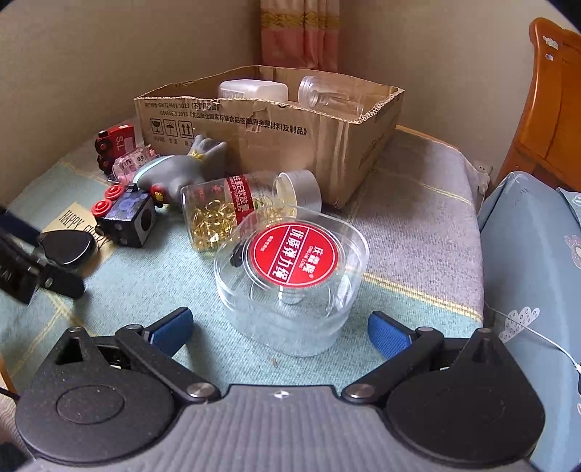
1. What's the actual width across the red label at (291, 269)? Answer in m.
Measured across, the red label at (291, 269) comes to 0.045 meters.
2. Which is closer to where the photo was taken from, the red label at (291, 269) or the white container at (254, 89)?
When the red label at (291, 269) and the white container at (254, 89) are compared by distance to the camera, the closer is the red label.
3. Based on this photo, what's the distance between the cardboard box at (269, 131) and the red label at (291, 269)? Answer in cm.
In the real scene, the cardboard box at (269, 131) and the red label at (291, 269) are separated by 12.1 centimeters, point to point.
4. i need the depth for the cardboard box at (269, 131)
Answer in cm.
The estimated depth of the cardboard box at (269, 131) from the camera is 19.4 centimeters.
